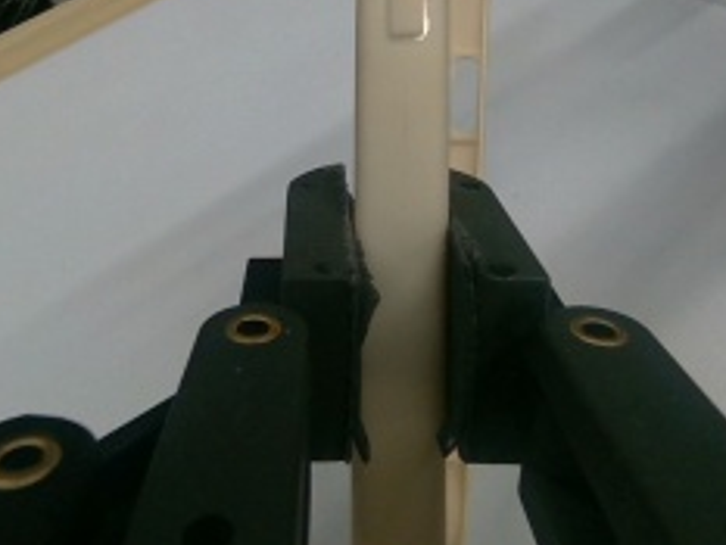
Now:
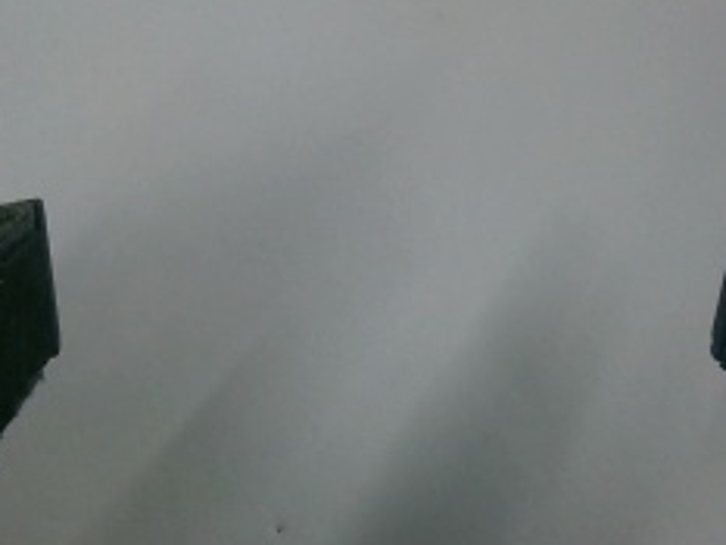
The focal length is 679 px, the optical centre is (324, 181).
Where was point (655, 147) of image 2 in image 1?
out of view
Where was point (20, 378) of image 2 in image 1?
on the gripper
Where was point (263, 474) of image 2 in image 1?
out of view
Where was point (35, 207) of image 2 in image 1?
on the gripper
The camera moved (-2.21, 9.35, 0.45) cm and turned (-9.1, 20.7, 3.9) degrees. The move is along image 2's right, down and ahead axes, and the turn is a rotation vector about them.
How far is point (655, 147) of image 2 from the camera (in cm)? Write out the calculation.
In image 1: out of view, so can't triangulate
Depth by eye ≈ 17.2 cm
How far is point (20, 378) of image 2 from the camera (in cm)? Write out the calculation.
In image 1: it moves with the camera, so can't triangulate
Depth by eye ≈ 7.9 cm
